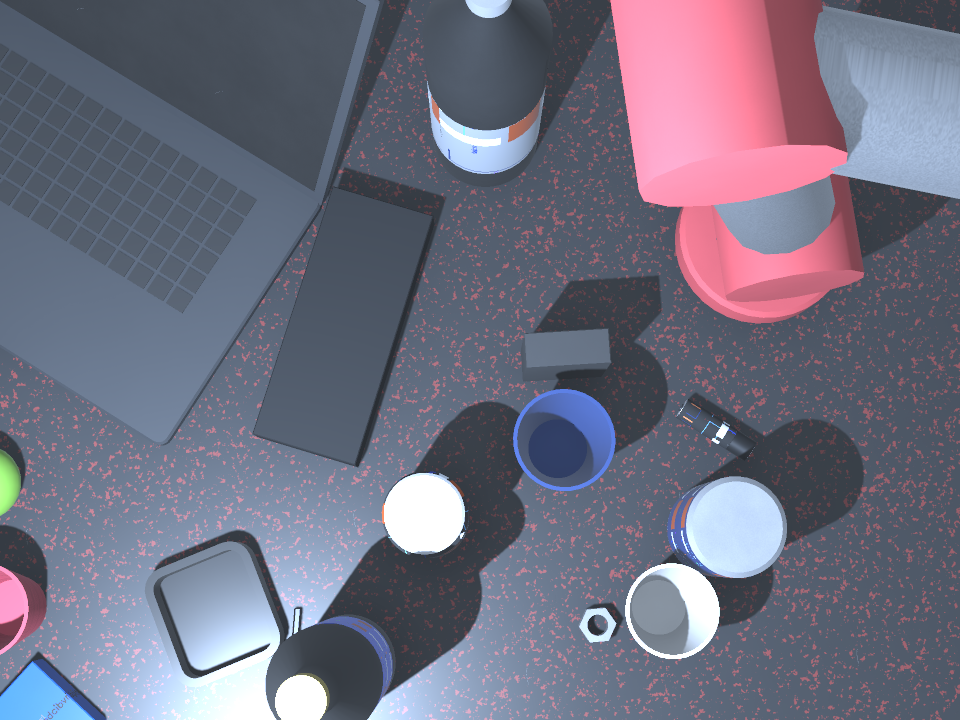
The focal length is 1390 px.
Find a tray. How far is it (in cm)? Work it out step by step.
Pixel: (214, 613)
Edge pixels: (192, 555), (236, 671)
Size in pixels = √((236 − 192)² + (671 − 555)²) = 124 px
Physical size ≈ 9.6 cm
Depth = focal length × physical size ÷ size in pixels = 1390 × 9.6 ÷ 124 = 107.6 cm
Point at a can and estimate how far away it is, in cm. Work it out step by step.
Pixel: (727, 528)
Edge pixels: (727, 477), (727, 577)
Size in pixels = 577 − 477 = 100 px
Physical size ≈ 7.2 cm
Depth = focal length × physical size ÷ size in pixels = 1390 × 7.2 ÷ 100 = 100.1 cm
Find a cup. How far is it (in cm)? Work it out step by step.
Pixel: (564, 440)
Edge pixels: (513, 440), (614, 440)
Size in pixels = 614 − 513 = 101 px
Physical size ≈ 7.7 cm
Depth = focal length × physical size ÷ size in pixels = 1390 × 7.7 ÷ 101 = 106.0 cm
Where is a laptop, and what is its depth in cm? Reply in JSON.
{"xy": [161, 181], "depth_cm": 114.9}
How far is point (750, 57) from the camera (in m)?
0.656
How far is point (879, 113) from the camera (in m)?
0.676
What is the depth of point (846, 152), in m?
0.678
